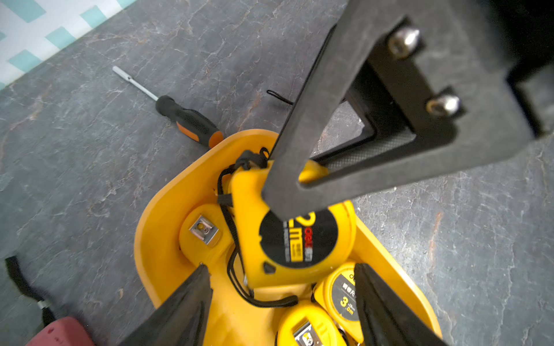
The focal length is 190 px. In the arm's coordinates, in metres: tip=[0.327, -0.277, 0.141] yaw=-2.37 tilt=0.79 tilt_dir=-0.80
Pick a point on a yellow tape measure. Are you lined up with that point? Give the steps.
Yellow tape measure: pixel (294, 239)
Going straight down, the gripper lands at: (280, 277)
Error right in the picture: about 0.007 m
Error up in the picture: about 0.017 m
Picture right, in the arm's axes = (cos(yaw), sin(yaw)) = (cos(-2.37), sin(-2.37)) = (-0.717, -0.697)
Picture up, in the arm's axes = (-sin(yaw), cos(yaw)) = (0.697, -0.717)
Move = error right * picture right + error up * picture up = 0.007 * (-0.717, -0.697) + 0.017 * (0.697, -0.717) = (0.007, -0.017) m
New position = tip + move = (0.327, -0.277) + (0.007, -0.017) = (0.334, -0.294) m
Distance to move = sqrt(0.007^2 + (-0.017)^2) = 0.018 m
Lined up (within 0.02 m)? 0.018 < 0.02, so yes
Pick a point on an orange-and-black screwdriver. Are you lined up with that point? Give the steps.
Orange-and-black screwdriver: pixel (185, 119)
Going straight down, the gripper lands at: (280, 277)
Error right in the picture: about -0.112 m
Error up in the picture: about 0.142 m
Picture right, in the arm's axes = (cos(yaw), sin(yaw)) = (cos(-2.37), sin(-2.37)) = (-0.717, -0.697)
Picture up, in the arm's axes = (-sin(yaw), cos(yaw)) = (0.697, -0.717)
Move = error right * picture right + error up * picture up = -0.112 * (-0.717, -0.697) + 0.142 * (0.697, -0.717) = (0.179, -0.024) m
New position = tip + move = (0.327, -0.277) + (0.179, -0.024) = (0.506, -0.301) m
Distance to move = sqrt(0.179^2 + (-0.024)^2) = 0.181 m
Lined up (within 0.02 m)? 0.181 >= 0.02, so no
